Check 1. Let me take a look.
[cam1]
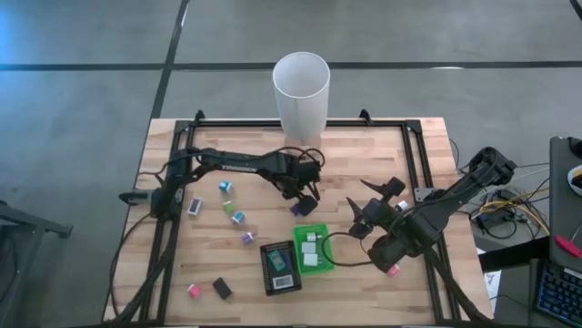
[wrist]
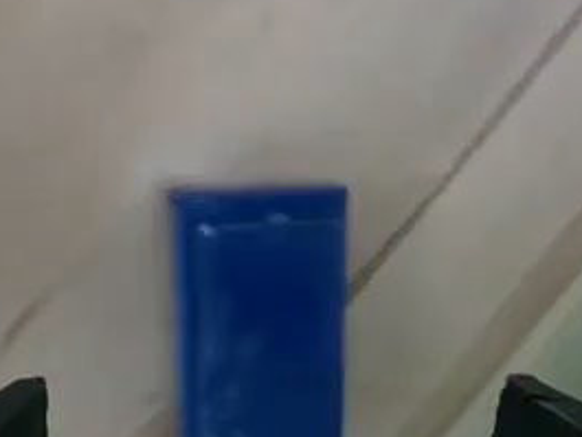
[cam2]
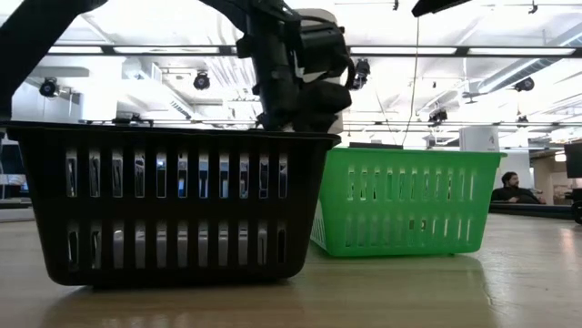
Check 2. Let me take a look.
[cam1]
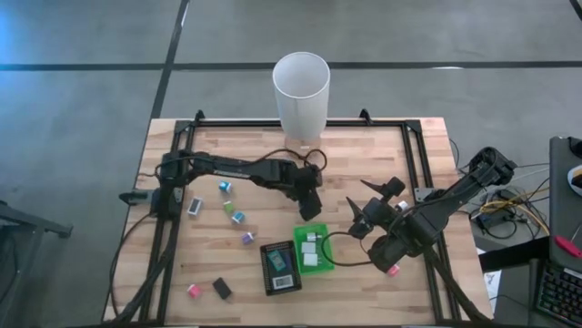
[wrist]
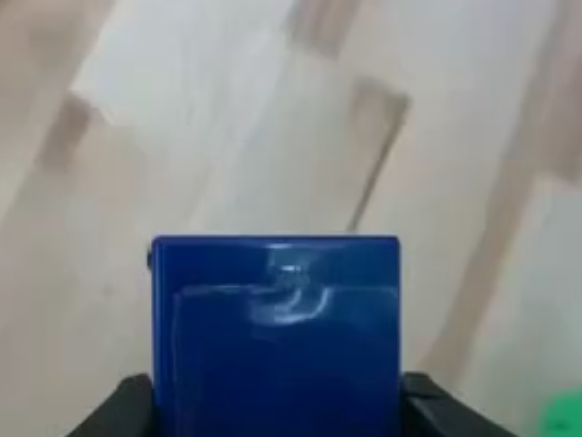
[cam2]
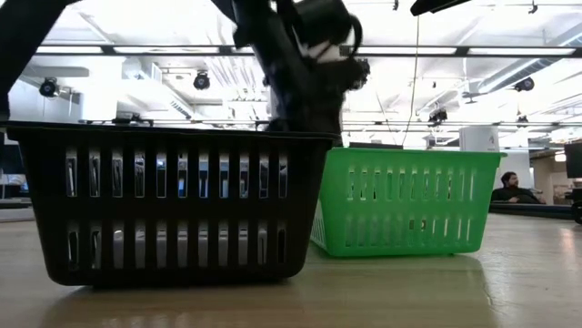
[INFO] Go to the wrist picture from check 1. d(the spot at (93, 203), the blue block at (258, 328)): 42 mm
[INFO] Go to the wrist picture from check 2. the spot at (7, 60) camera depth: 185 mm
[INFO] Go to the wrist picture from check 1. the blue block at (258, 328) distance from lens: 140 mm
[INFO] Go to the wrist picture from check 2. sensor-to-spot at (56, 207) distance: 181 mm
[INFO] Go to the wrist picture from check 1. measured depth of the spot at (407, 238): 164 mm
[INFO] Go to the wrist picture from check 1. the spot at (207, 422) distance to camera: 140 mm
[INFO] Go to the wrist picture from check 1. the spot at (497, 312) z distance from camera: 175 mm
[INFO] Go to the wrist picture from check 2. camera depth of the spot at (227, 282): 96 mm
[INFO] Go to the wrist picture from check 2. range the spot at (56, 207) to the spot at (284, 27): 83 mm
